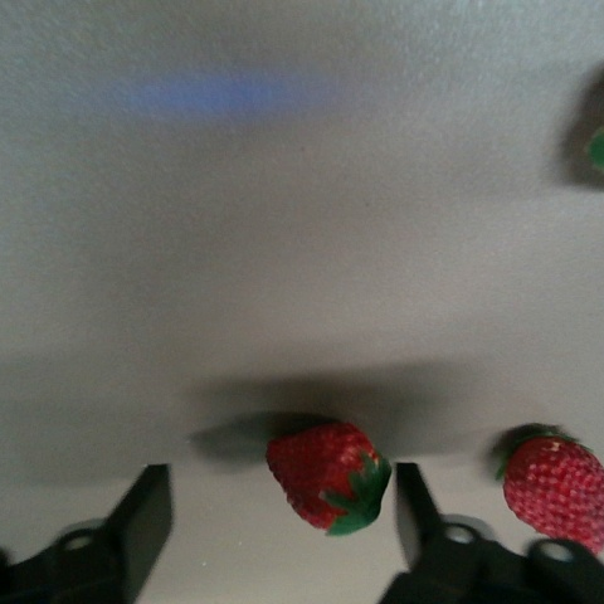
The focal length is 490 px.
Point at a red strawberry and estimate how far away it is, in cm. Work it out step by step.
Position in the image: (332, 477)
Edge pixels: (309, 429), (363, 527)
Apparent size = sqrt((363 - 309)^2 + (527 - 429)^2) = 112 px
Real size: about 3.3 cm
Depth = focal length * real size / apparent size = 490 * 3.3 / 112 = 14.4 cm
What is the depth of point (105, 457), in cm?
16.6
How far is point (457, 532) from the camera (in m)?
0.110
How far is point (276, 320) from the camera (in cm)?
13.8
